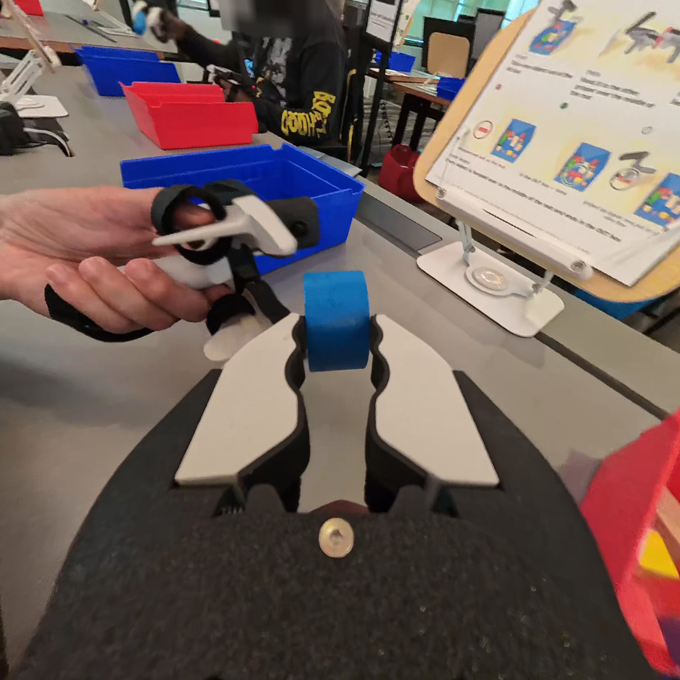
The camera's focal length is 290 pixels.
farthest of the grey table seen at (110,386) and the white stand seen at (496,290): the white stand
farthest of the blue bin seen at (323,183) and the red bin seen at (191,118): the red bin
farthest of the spot at (271,617) and the spot at (206,192): the spot at (206,192)
farthest of the spot at (79,278) and the spot at (392,55): the spot at (392,55)
farthest of the spot at (60,6) and the spot at (247,441): the spot at (60,6)
